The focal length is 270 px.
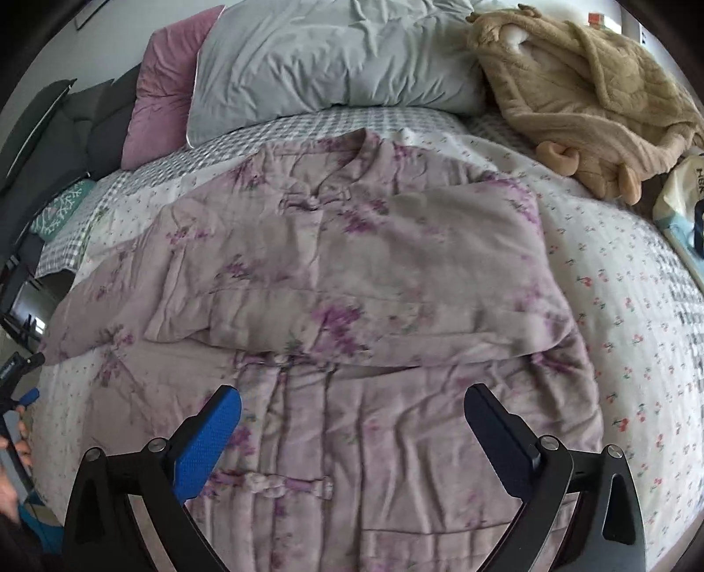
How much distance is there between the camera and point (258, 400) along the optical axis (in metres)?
0.210

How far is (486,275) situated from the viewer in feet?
0.688

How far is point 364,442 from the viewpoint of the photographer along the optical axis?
0.605 feet

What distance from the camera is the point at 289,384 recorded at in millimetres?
217

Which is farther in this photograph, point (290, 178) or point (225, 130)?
point (225, 130)

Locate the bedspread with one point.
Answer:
[625, 308]

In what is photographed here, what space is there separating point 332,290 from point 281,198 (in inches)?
7.50

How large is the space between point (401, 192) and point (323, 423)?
267 millimetres

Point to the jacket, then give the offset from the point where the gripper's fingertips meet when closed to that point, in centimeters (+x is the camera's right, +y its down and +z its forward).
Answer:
(335, 273), offset (-1.7, -6.6, 11.2)

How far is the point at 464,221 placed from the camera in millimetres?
240

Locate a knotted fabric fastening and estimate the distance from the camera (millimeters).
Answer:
[273,482], 174 millimeters

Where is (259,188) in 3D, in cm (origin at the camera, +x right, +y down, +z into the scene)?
(-13.2, -16.6, 34.3)

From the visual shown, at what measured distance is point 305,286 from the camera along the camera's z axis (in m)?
0.237

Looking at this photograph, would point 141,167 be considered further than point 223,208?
Yes

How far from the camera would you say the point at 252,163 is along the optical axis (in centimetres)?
34.2

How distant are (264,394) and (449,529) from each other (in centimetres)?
18.2

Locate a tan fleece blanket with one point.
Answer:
[590,97]

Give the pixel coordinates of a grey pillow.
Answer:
(335,62)

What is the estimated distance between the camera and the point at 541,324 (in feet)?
0.615

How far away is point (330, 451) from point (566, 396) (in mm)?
196

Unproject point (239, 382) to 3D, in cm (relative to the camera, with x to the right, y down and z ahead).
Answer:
(-10.0, 6.6, 22.0)

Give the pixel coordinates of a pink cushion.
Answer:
(163, 84)

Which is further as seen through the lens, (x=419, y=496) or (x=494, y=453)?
(x=419, y=496)
